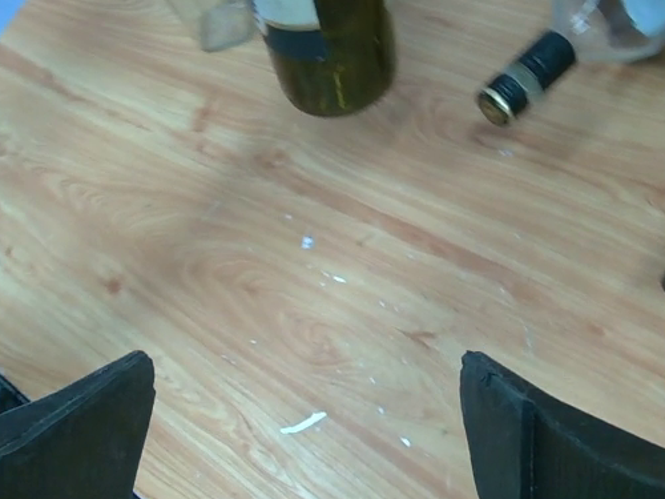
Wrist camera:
If the camera were level and pointing due south, would the wine bottle at (621, 15) be toward the west or east? Return JSON.
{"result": "west"}
Is the wine bottle at (621, 15) closer to the image's right edge than to its left edge? Return JSON.
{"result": "yes"}
